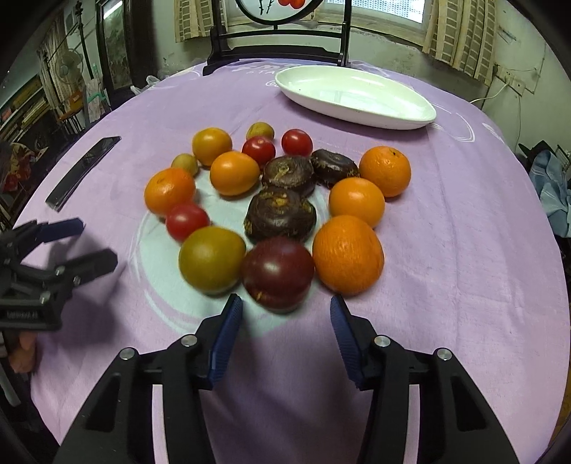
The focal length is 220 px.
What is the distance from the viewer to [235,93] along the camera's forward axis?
0.984 feet

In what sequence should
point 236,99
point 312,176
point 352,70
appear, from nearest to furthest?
point 312,176 < point 236,99 < point 352,70

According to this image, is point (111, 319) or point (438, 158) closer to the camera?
point (111, 319)

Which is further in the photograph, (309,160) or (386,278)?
(309,160)

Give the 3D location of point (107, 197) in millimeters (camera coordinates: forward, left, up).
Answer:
(179, 198, 51)

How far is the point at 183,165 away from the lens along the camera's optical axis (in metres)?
0.171

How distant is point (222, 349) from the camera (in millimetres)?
75

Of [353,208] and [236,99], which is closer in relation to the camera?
[353,208]

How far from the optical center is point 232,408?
9.2 cm

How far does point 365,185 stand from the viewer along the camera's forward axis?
0.439 feet

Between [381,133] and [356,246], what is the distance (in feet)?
0.676

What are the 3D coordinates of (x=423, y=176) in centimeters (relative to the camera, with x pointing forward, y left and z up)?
(19.0, -14.3, 7.0)

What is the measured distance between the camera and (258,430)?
0.279 feet

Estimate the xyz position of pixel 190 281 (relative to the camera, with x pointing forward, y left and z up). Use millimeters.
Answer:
(113, 54, -21)

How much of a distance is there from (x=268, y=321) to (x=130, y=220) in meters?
0.150

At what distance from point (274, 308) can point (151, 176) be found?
188 millimetres

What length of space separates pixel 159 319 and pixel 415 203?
21.8 cm

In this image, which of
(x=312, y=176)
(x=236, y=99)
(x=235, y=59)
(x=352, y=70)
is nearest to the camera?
(x=312, y=176)

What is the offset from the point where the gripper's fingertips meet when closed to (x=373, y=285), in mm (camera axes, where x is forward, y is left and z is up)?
(1, -54, 10)

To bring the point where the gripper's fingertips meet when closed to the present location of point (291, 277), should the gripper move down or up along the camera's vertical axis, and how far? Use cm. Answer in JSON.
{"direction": "up", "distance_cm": 2.1}

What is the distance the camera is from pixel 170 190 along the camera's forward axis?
140mm

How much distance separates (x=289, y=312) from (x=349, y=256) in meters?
0.048

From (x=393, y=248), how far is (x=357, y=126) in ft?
0.583

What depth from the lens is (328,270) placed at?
110 mm

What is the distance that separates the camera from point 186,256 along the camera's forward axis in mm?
112

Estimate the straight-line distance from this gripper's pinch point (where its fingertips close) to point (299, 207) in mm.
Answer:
59

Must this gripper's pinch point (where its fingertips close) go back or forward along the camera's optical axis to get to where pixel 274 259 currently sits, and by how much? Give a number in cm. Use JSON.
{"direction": "back", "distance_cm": 2.4}
